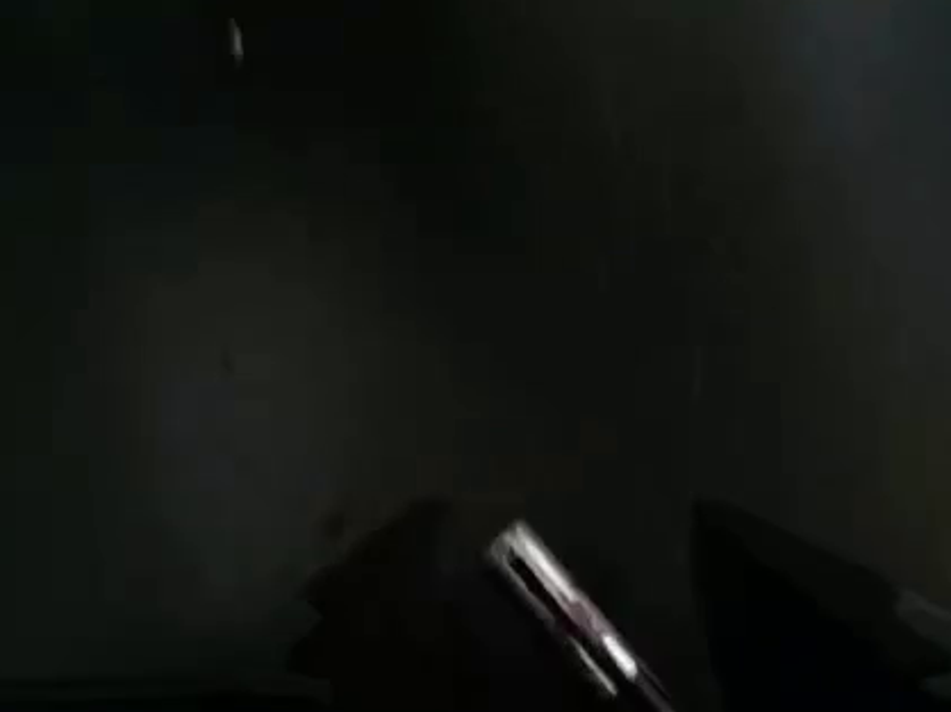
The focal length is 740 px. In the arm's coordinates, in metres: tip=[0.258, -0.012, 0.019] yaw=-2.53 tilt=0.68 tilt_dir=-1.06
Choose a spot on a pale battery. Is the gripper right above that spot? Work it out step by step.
Pale battery: pixel (563, 619)
Spot straight below the gripper: (540, 544)
Gap right in the image ≈ 0.004 m
Gap up in the image ≈ -0.014 m
Image right, in the arm's axes = (cos(yaw), sin(yaw)) = (cos(-2.53), sin(-2.53)) = (-0.819, -0.574)
Image up, in the arm's axes = (-sin(yaw), cos(yaw)) = (0.574, -0.819)
Move = gap right × image right + gap up × image up = 0.004 × (-0.819, -0.574) + (-0.014) × (0.574, -0.819) = (-0.011, 0.009) m
New position = tip + move = (0.258, -0.012) + (-0.011, 0.009) = (0.247, -0.003) m
Distance to move = √((-0.011)² + 0.009²) = 0.014 m
Lined up (within 0.02 m)? 0.014 < 0.02, so yes
